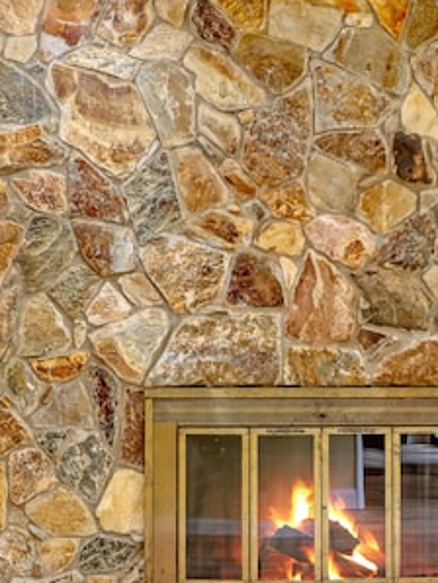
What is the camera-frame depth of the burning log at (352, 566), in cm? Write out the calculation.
Edges: (332, 568), (380, 568)
Physical size across the view ≈ 16.8 cm
Apparent size = 380 - 332 = 48 px
Focal length ≈ 730 px
Distance = focal length · physical size / apparent size = 730 · 16.8 / 48 = 255.5 cm
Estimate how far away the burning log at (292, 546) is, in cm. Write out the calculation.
Edges: (266, 538), (312, 556)
Physical size across the view ≈ 17.5 cm
Apparent size = √((312 - 266)² + (556 - 538)²) = 49 px
Distance = focal length · physical size / apparent size = 730 · 17.5 / 49 = 260.7 cm
